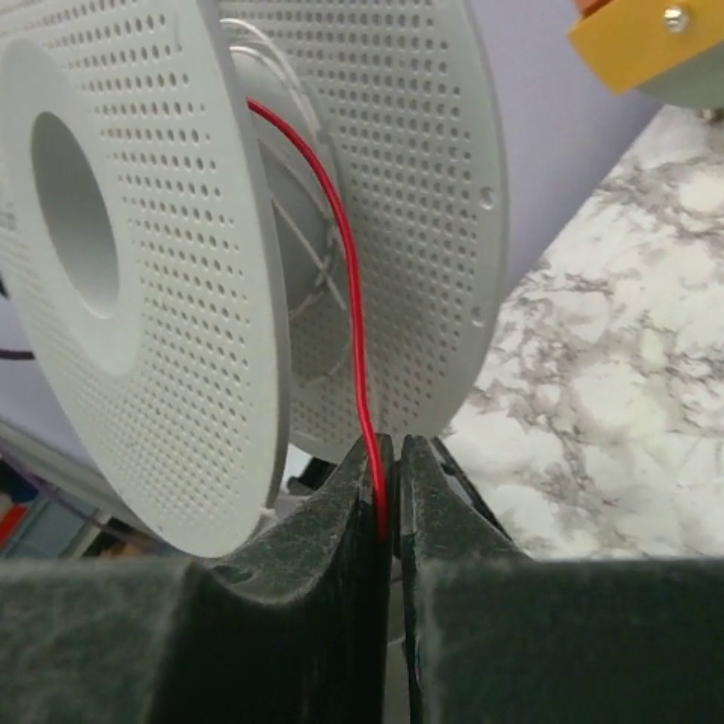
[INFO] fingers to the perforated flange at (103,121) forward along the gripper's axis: 53 millimetres
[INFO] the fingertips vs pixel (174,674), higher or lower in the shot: higher
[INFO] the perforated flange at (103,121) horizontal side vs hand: left
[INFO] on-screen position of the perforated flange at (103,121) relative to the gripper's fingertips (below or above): above
